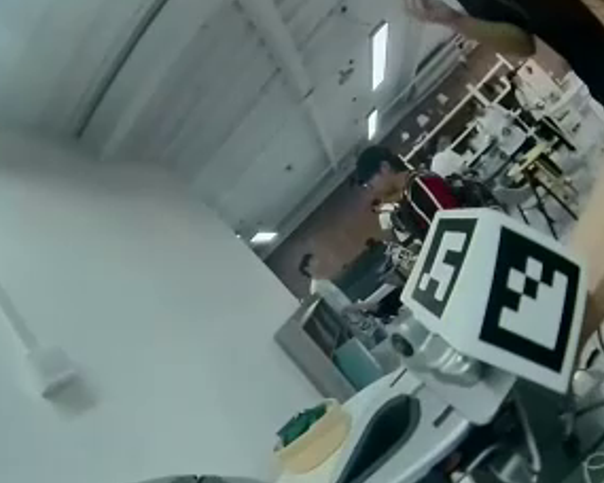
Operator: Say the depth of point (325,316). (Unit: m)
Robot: 2.068m
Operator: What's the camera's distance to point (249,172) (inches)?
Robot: 154.9in
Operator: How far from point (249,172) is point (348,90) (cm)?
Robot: 171.6cm
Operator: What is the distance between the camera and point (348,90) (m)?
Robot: 4.266m
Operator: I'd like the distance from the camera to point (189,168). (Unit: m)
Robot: 2.943m
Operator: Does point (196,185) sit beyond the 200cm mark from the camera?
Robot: Yes
